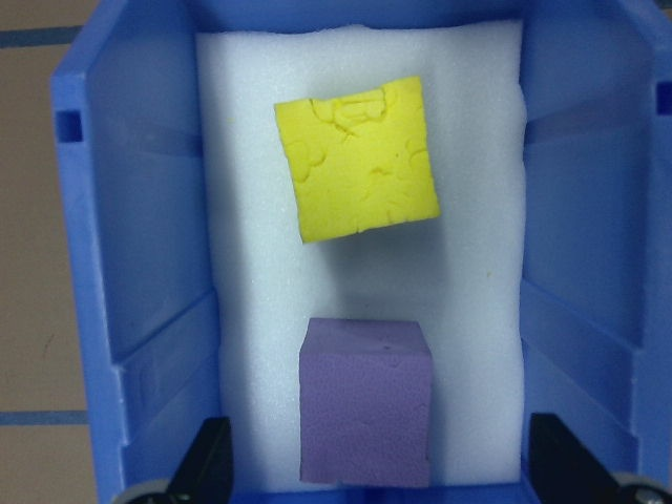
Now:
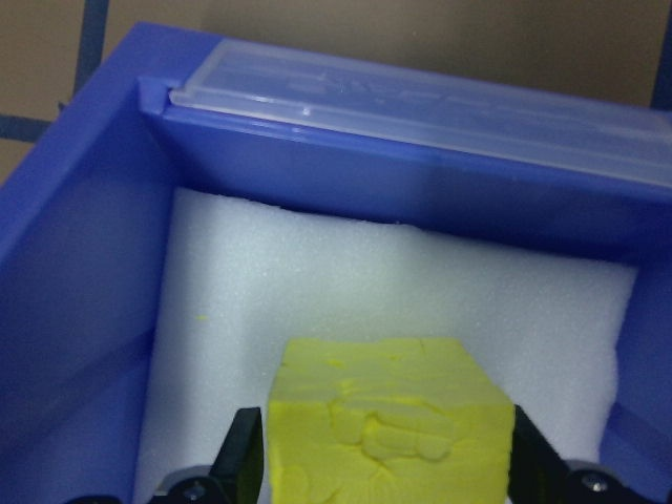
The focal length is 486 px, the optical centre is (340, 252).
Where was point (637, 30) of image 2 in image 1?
out of view
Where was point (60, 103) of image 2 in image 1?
[80, 3]
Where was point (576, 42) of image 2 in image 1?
out of view
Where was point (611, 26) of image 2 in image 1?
out of view
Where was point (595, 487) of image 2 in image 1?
on the gripper
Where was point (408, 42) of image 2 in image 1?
out of view
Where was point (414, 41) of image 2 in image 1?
out of view
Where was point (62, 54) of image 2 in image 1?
out of view
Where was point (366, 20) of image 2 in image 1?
out of view
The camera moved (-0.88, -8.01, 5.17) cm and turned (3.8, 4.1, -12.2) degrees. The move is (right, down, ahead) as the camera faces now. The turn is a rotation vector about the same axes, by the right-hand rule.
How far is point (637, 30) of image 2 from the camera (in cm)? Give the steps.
Match in image 1: out of view, so can't triangulate
Depth ≈ 20.0 cm
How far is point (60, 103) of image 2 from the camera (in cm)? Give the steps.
Match in image 1: (80, 3)
Lens distortion: small
Corrected for the turn = (80, 3) rotated by (-3.8, -4.1, 12.2) degrees = (100, -18)
Disparity in y = -18 − 103 = -121 px
Pixels from centre = -18 − 252 = -270 px
Depth = (focal length × move down − pixels from centre × move ahead) ÷ disparity = (486 × (-8.01) − (-270) × 5.17) ÷ (-121) = (-3892.86 − (-1395.9)) ÷ (-121) = -2496.96 ÷ (-121) = 20.6 cm
